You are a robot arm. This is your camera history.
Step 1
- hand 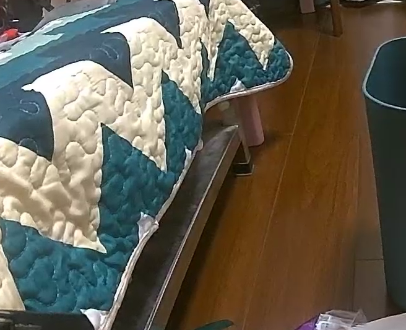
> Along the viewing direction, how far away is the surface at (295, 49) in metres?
Approximately 1.41 metres
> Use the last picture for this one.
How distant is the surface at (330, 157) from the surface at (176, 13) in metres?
Approximately 0.44 metres
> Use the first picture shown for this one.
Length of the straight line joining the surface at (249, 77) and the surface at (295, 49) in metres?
Approximately 0.74 metres
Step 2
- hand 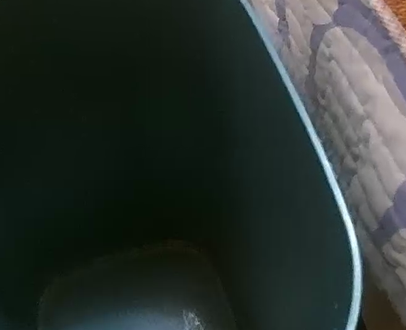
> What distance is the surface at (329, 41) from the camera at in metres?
Approximately 0.20 metres
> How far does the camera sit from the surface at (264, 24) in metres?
Approximately 0.33 metres
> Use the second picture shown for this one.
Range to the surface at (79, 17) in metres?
Approximately 0.21 metres
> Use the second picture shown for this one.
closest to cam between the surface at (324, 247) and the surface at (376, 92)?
The surface at (324, 247)
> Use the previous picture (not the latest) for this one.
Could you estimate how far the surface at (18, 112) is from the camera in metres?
Approximately 0.31 metres
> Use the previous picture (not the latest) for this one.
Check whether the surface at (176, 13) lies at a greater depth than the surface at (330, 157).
No
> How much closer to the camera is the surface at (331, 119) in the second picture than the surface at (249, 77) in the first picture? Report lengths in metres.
0.54 metres
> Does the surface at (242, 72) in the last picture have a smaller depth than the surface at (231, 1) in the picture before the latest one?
Yes
